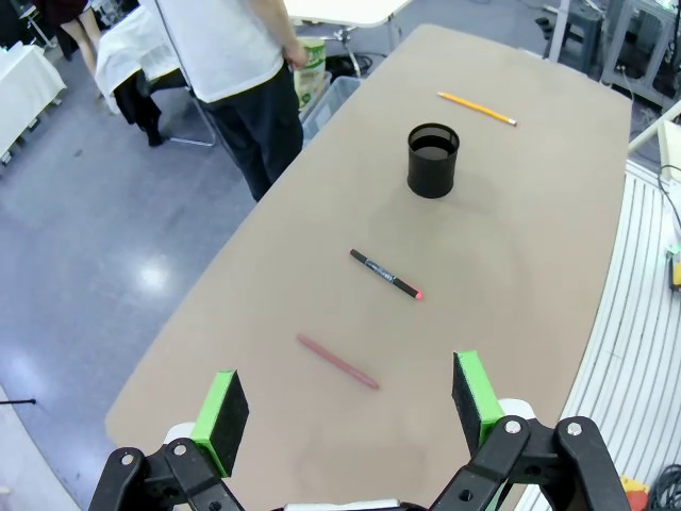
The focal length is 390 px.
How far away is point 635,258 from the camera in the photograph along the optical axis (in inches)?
26.43

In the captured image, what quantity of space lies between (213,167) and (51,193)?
56.92 inches

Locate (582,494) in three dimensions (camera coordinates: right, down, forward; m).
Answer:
(0.055, 0.053, 0.065)

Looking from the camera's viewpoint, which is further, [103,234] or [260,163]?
[103,234]

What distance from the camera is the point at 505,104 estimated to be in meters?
0.728

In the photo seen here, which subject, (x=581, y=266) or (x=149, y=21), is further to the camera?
(x=149, y=21)

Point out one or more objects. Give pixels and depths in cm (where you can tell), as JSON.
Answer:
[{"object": "black mesh pen holder", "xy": [433, 160]}, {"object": "reddish-brown pen", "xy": [337, 361], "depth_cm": 53.9}, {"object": "yellow pencil", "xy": [478, 108], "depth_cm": 72.3}]

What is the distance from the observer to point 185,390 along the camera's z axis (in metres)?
0.550

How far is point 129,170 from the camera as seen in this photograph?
2.184 metres

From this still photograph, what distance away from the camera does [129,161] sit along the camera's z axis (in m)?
2.228

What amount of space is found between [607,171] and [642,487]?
59.4 centimetres

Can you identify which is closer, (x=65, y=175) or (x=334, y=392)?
(x=334, y=392)

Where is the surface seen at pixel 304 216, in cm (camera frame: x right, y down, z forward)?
(-6.3, -8.3, 66.2)

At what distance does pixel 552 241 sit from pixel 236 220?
155.7 cm

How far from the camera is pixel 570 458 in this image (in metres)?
0.076

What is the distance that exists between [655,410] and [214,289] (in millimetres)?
857

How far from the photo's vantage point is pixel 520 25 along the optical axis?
2357 mm

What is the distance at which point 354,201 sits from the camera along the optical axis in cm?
66.2
